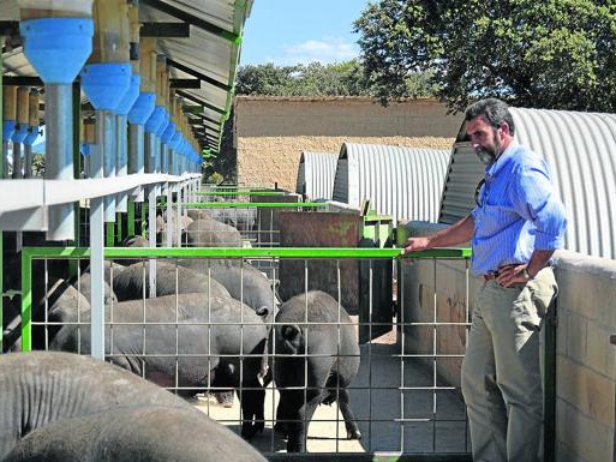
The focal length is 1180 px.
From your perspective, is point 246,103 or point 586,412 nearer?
point 586,412

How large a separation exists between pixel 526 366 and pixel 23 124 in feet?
37.9

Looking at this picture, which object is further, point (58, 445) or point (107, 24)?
point (107, 24)

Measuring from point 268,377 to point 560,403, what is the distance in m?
3.21

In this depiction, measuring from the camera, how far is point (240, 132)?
4549 cm

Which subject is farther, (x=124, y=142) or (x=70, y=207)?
(x=124, y=142)

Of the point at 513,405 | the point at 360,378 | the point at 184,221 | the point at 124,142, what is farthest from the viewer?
the point at 184,221

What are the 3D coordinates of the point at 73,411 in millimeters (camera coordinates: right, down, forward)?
(-1014, 780, 5097)

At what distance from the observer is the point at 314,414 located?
9532mm

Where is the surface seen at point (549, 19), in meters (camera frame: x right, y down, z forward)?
(6.00, -5.25, 29.31)

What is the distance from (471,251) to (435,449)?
4.75 ft

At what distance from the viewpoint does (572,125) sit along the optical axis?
40.2 feet

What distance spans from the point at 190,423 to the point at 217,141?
123 ft

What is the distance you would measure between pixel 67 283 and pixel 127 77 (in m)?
3.35

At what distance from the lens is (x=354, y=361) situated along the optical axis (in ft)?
29.5

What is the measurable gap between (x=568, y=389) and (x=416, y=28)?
26906 millimetres

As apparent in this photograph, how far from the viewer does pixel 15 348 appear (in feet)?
23.3

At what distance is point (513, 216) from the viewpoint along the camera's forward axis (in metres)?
5.96

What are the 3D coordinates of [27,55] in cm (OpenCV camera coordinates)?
(-102, -63, 425)

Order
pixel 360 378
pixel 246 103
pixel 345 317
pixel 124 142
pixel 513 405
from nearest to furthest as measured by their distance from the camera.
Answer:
pixel 513 405
pixel 124 142
pixel 345 317
pixel 360 378
pixel 246 103

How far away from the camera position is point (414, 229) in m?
12.8

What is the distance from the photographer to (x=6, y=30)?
317 inches

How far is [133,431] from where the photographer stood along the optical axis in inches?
154
